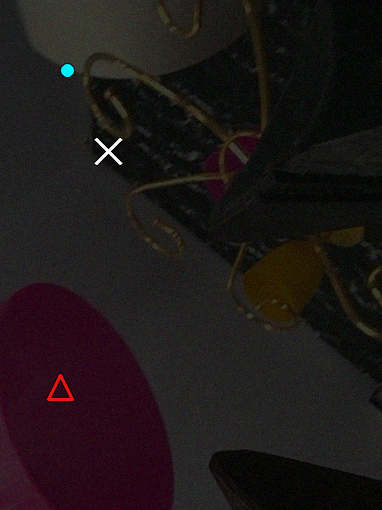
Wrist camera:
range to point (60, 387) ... 16 cm.
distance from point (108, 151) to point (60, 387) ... 90 cm.
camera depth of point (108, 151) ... 101 cm.
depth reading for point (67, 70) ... 89 cm.
